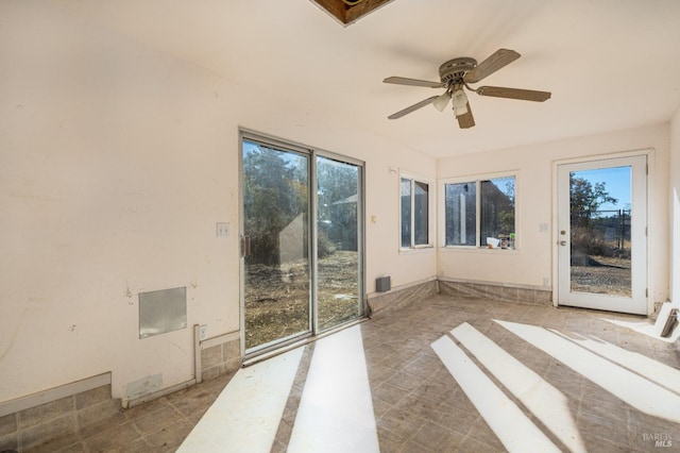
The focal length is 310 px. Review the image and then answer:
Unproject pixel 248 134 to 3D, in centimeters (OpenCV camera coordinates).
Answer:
(-87, -87, 295)

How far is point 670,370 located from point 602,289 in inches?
83.6

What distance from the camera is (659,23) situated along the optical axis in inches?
82.4

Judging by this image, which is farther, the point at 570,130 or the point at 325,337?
the point at 570,130

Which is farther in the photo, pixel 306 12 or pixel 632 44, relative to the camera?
pixel 632 44

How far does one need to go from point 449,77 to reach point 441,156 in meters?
3.48

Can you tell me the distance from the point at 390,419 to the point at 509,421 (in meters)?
0.75

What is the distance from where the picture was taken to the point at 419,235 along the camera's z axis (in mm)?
5688

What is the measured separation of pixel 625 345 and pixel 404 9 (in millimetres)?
3868

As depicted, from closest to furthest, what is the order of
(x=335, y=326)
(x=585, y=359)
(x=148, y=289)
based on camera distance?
(x=148, y=289) < (x=585, y=359) < (x=335, y=326)

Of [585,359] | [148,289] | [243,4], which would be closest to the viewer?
[243,4]

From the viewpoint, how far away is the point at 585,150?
15.1 ft

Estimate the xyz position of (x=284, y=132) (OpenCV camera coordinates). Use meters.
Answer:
(-0.58, -0.97, 3.20)

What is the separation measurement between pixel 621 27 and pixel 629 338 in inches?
124

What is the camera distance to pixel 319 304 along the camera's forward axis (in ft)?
12.0

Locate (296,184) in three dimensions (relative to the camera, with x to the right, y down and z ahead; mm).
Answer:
(-476, -464, 3432)

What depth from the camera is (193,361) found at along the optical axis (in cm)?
252

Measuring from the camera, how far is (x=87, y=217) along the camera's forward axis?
6.67 ft

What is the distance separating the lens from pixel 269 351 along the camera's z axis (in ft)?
10.1

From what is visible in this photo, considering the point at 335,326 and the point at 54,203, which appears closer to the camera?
the point at 54,203

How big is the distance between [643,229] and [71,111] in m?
6.28

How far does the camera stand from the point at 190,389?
243 cm

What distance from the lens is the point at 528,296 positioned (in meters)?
5.04
